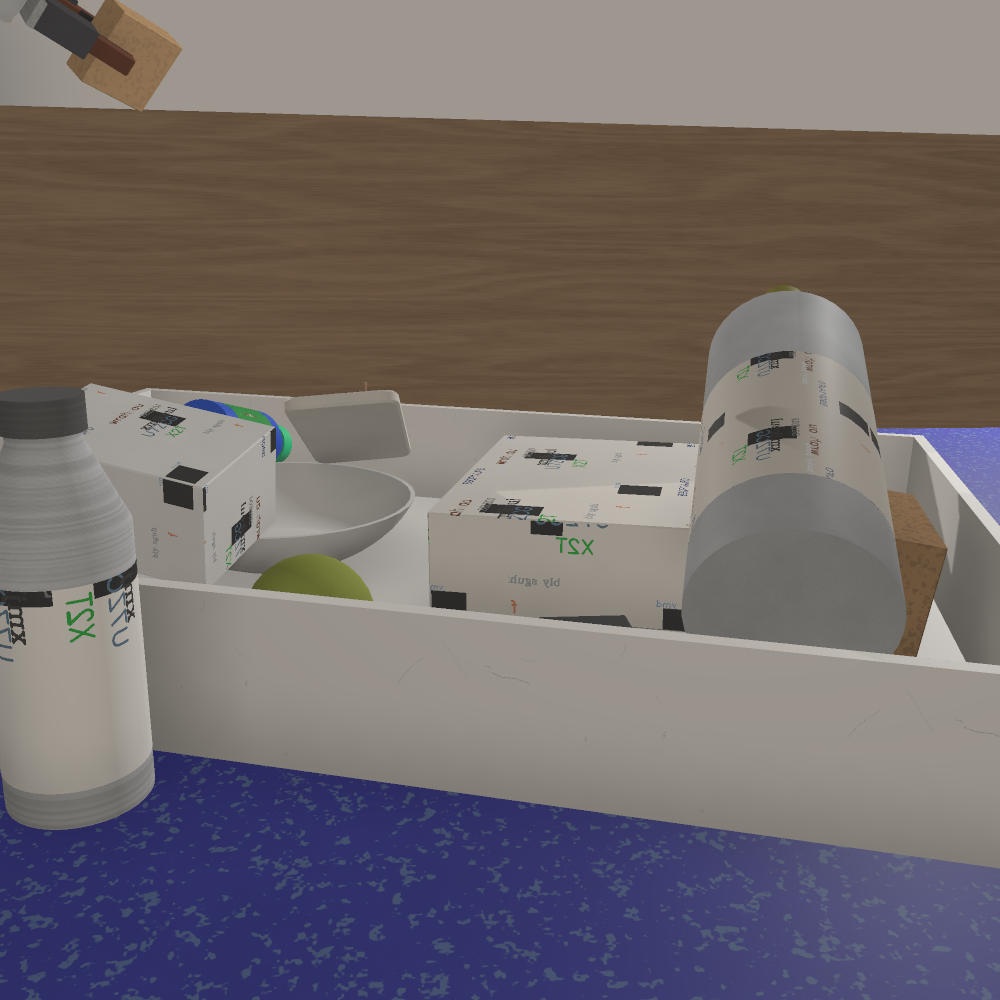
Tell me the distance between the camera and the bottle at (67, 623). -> 355 millimetres
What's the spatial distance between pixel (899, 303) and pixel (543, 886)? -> 1049 millimetres
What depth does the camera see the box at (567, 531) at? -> 544 millimetres
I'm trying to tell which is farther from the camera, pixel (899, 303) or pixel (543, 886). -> Pixel (899, 303)
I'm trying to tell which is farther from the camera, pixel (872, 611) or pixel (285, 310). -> Pixel (285, 310)
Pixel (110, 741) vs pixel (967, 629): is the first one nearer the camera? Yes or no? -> Yes
